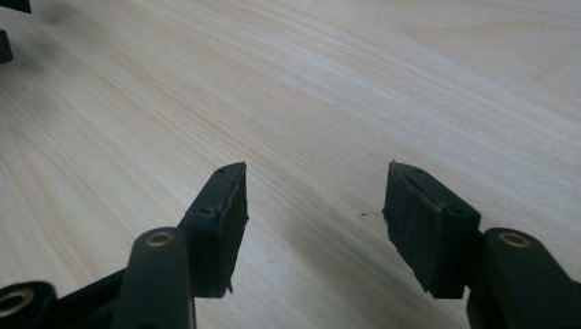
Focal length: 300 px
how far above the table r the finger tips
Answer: 0.9 inches
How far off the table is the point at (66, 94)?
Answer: 0.0 inches
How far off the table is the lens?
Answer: 5.1 inches
